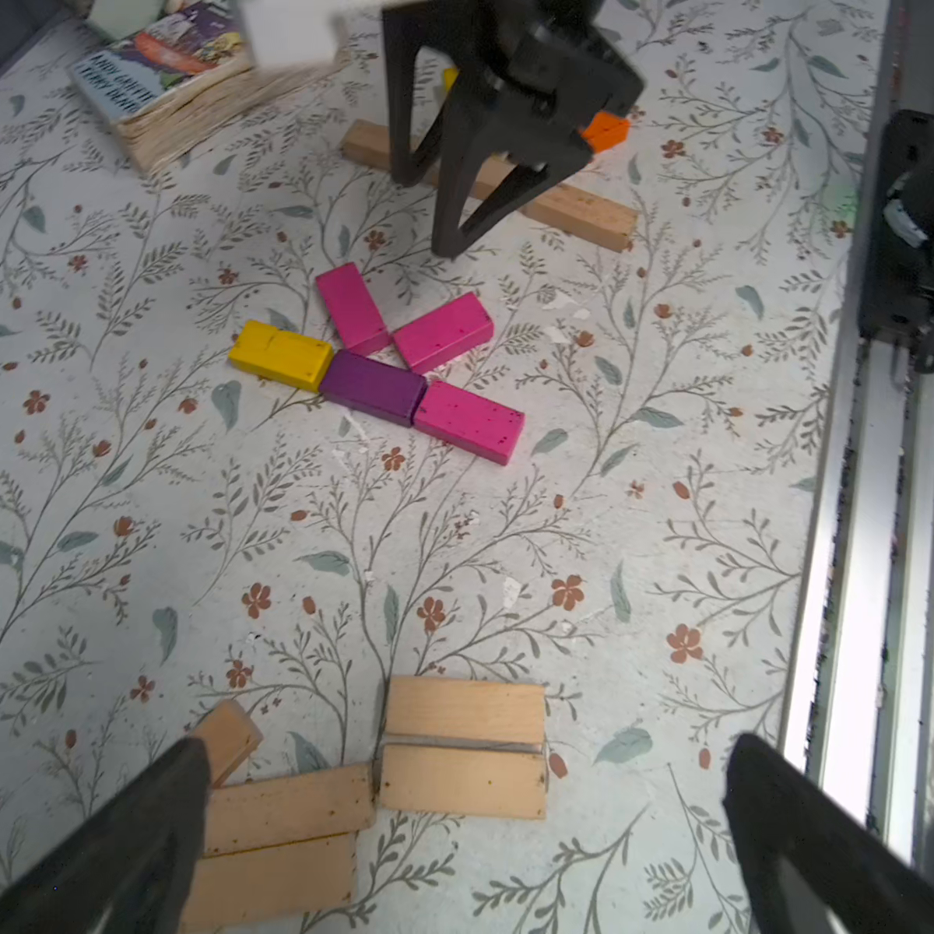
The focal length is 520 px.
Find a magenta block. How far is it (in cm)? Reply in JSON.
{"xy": [481, 426], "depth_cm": 30.2}
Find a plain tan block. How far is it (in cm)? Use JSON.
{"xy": [450, 708], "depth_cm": 25.0}
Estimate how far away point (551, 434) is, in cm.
31.4
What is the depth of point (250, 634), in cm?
27.7
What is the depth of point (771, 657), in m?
0.265
